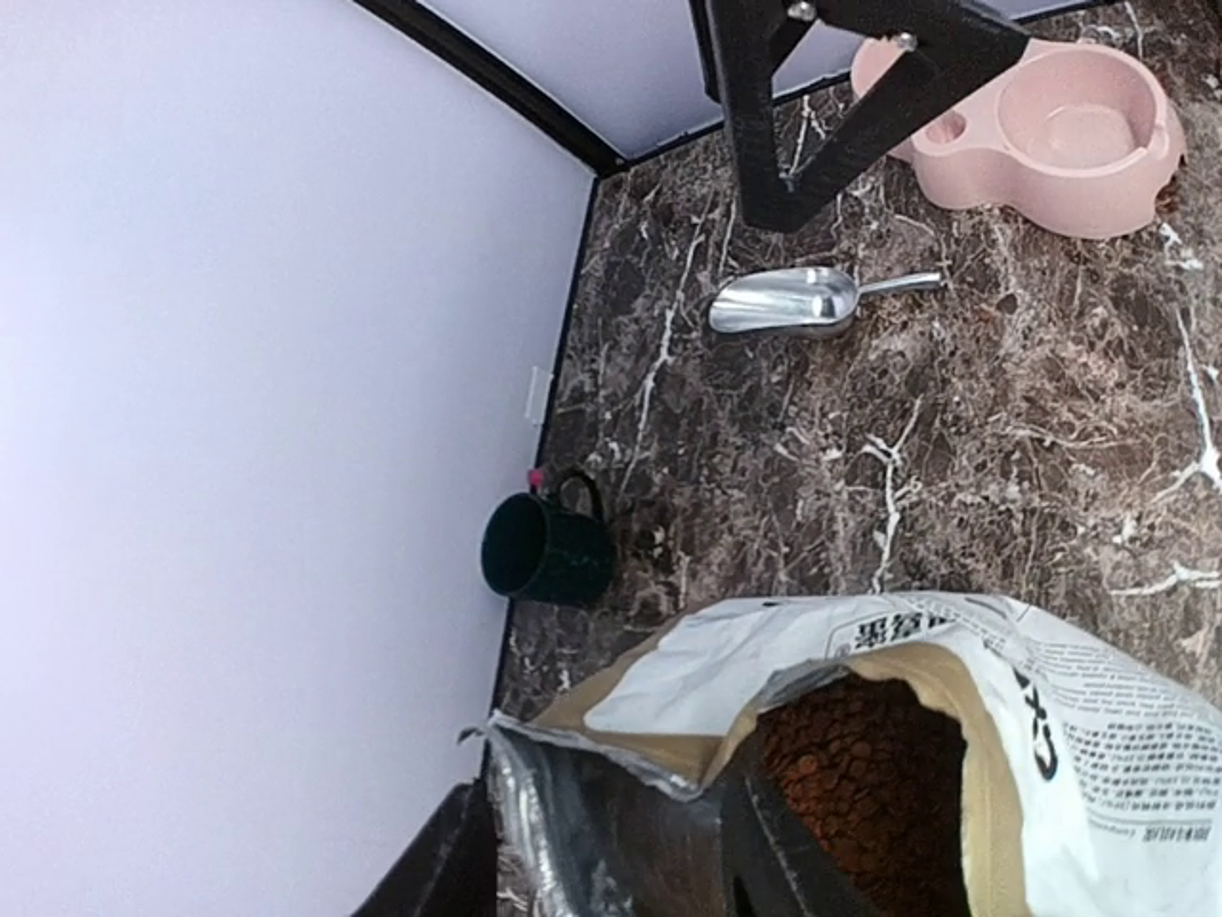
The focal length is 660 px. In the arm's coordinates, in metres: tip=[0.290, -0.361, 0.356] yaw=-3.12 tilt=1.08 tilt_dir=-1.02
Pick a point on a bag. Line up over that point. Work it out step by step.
Bag: pixel (1093, 763)
Where the gripper would land: (937, 749)
Gap right in the picture: about 0.062 m
Gap up in the picture: about -0.012 m
Picture right, in the arm's axes = (cos(yaw), sin(yaw)) = (cos(-3.12), sin(-3.12)) = (-1.000, -0.022)
Picture up, in the arm's axes = (-sin(yaw), cos(yaw)) = (0.022, -1.000)
Move = gap right * picture right + gap up * picture up = 0.062 * (-1.000, -0.022) + (-0.012) * (0.022, -1.000) = (-0.062, 0.011) m
New position = tip + move = (0.290, -0.361) + (-0.062, 0.011) = (0.228, -0.350) m
Length of the move = sqrt((-0.062)^2 + 0.011^2) = 0.063 m
Lined up before the move (within 0.02 m)? 0.063 >= 0.02, so no
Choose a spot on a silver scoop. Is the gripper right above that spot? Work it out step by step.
Silver scoop: pixel (795, 300)
Where the gripper would land: (937, 749)
Gap right in the picture: about -0.074 m
Gap up in the picture: about 0.316 m
Picture right, in the arm's axes = (cos(yaw), sin(yaw)) = (cos(-3.12), sin(-3.12)) = (-1.000, -0.022)
Picture up, in the arm's axes = (-sin(yaw), cos(yaw)) = (0.022, -1.000)
Move = gap right * picture right + gap up * picture up = -0.074 * (-1.000, -0.022) + 0.316 * (0.022, -1.000) = (0.081, -0.314) m
New position = tip + move = (0.290, -0.361) + (0.081, -0.314) = (0.371, -0.675) m
Length of the move = sqrt(0.081^2 + (-0.314)^2) = 0.324 m
Lined up (within 0.02 m)? 0.324 >= 0.02, so no
